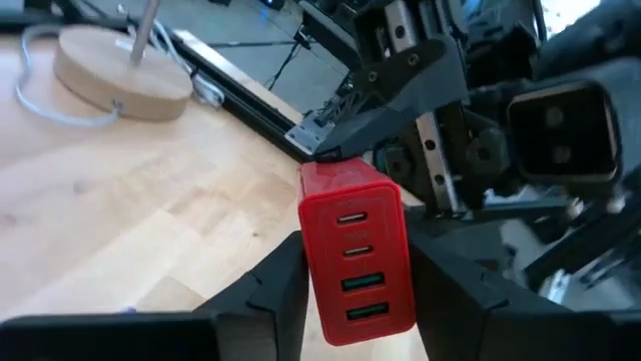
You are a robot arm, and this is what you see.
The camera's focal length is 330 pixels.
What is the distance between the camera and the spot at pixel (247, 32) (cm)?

It's 410.3 centimeters away.

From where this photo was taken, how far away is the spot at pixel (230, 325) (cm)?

It's 4.1 centimeters away.

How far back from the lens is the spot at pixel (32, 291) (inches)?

Estimated at 7.5 inches.

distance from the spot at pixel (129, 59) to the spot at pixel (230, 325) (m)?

That's roughly 0.428 meters.

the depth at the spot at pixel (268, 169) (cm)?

Estimated at 43.4 centimeters.

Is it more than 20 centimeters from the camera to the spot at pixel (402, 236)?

no

